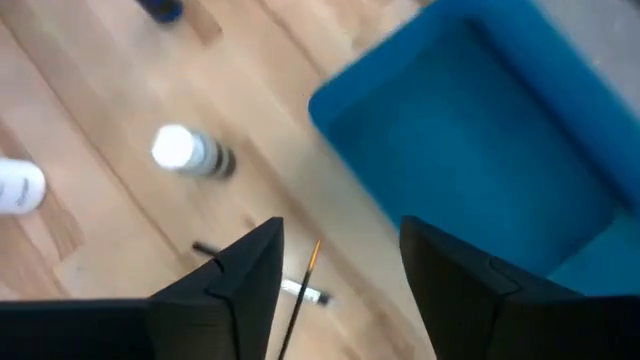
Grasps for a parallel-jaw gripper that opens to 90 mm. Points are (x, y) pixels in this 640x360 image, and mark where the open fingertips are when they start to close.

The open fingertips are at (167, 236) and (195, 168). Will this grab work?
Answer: No

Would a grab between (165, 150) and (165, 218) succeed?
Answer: No

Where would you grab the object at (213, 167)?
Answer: [[182, 188], [207, 121]]

